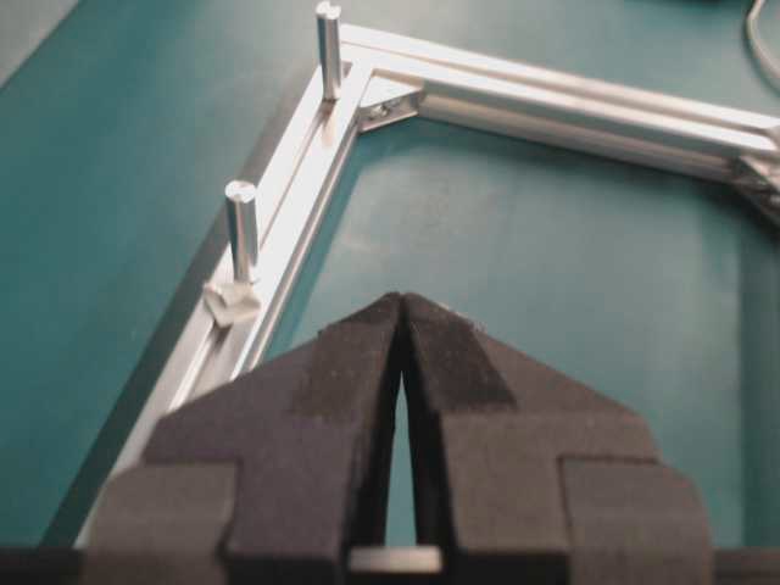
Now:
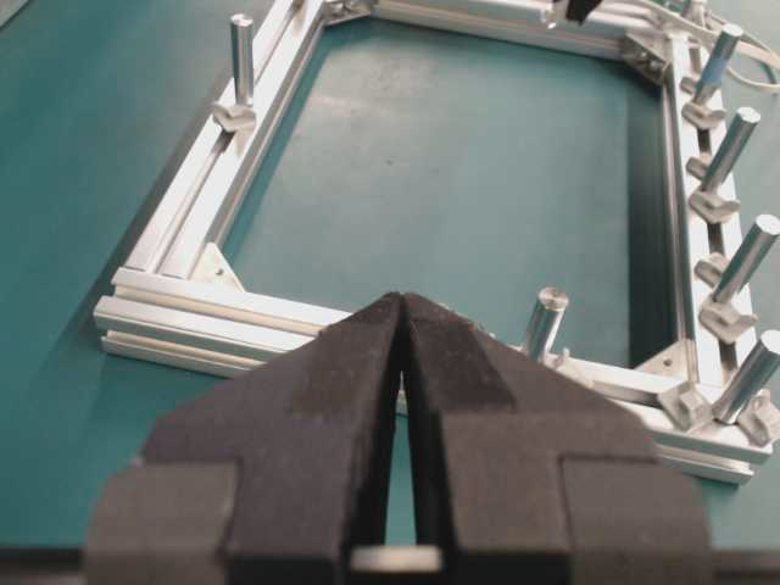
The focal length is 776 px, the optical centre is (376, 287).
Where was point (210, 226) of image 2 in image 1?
hidden
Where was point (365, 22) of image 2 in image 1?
[410, 124]
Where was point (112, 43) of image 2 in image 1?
[97, 153]
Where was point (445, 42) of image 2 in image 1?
[508, 153]
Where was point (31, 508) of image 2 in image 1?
out of view
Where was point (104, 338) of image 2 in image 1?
out of view
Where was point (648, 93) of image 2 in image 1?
[767, 236]
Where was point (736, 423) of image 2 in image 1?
out of view
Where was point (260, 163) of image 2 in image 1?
[265, 348]
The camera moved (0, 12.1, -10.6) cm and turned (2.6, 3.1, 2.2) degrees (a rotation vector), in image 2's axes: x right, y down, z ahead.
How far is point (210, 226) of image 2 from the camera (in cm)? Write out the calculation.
In image 1: hidden, so can't triangulate
Depth ≈ 39.3 cm
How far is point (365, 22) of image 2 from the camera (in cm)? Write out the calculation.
In image 1: (410, 124)
Lens distortion: small
Corrected for the turn = (410, 124) rotated by (-2.6, -3.1, -2.2) degrees = (362, 160)
Parallax in y = 160 − 22 = 138 px
Pixels from centre = 160 − 287 = -127 px
Depth = (focal length × move down − pixels from centre × move ahead) ÷ parallax = (776 × 12.1 − (-127) × (-10.6)) ÷ 138 = (9389.6 − 1346.2) ÷ 138 = 8043.4 ÷ 138 = 58.3 cm
